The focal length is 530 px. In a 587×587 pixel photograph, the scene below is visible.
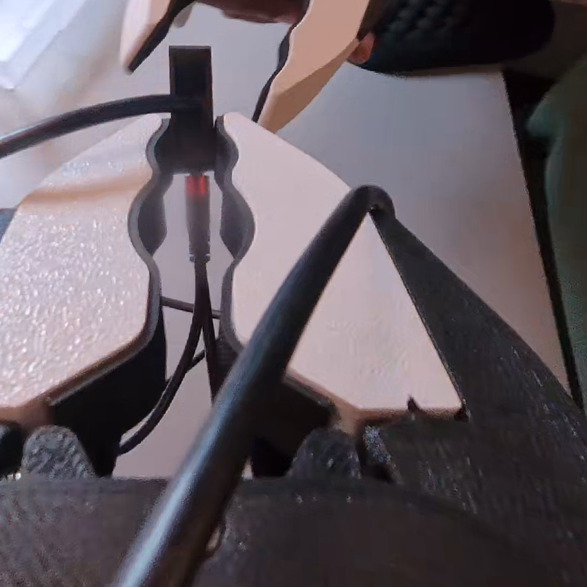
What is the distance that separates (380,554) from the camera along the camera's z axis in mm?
58

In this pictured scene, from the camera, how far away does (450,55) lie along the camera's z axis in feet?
1.358

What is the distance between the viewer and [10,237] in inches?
3.22

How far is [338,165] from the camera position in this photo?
0.393 meters

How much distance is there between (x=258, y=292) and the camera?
0.268ft

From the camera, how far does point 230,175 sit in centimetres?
10.1

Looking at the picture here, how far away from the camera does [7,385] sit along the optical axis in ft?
0.213

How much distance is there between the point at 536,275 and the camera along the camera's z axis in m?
0.397

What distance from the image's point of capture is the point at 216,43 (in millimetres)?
401
